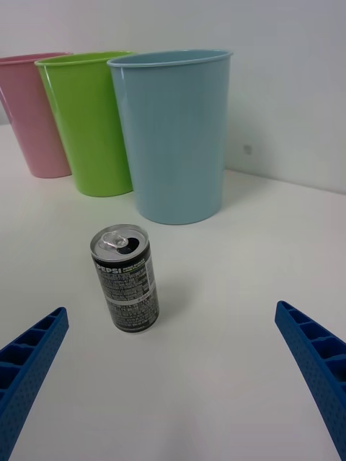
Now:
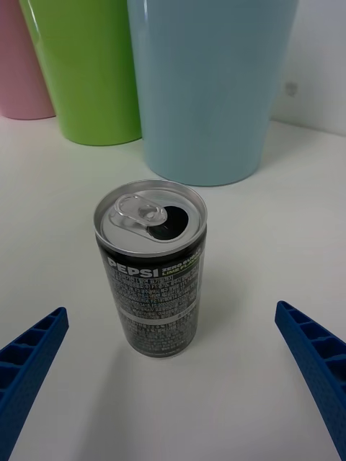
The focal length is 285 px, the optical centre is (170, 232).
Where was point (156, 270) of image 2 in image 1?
[119, 269]
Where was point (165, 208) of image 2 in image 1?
[127, 238]
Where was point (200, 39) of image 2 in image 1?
[161, 134]
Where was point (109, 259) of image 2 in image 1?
[97, 265]
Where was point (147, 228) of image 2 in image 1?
[117, 249]
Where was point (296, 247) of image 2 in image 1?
[234, 265]
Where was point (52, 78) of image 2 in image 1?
[70, 152]
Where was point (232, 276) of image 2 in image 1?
[186, 284]
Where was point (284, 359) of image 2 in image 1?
[211, 332]
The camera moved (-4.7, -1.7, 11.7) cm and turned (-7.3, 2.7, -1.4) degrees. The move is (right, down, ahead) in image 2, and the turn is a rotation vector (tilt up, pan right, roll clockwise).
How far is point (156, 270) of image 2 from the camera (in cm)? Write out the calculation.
Match in image 1: (119, 269)
Lens distortion: small
Without the rotation = (119, 269) rotated by (7.3, -2.7, 1.4) degrees = (105, 231)
Parallax in x = 105 - 156 = -51 px
Pixels from centre = 105 - 170 = -65 px
Depth = (focal length * move right - pixels from centre * move ahead) / parallax = (285 * (-4.7) - (-65) * 11.7) / (-51) = (-1339.5 - (-760.5)) / (-51) = -579 / (-51) = 11.4 cm
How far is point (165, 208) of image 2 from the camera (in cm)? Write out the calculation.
Match in image 1: (127, 238)
Lens distortion: small
Without the rotation = (127, 238) rotated by (7.3, -2.7, 1.4) degrees = (113, 200)
Parallax in x = 113 - 165 = -52 px
Pixels from centre = 113 - 170 = -57 px
Depth = (focal length * move right - pixels from centre * move ahead) / parallax = (285 * (-4.7) - (-57) * 11.7) / (-52) = (-1339.5 - (-666.9)) / (-52) = -672.6 / (-52) = 12.9 cm
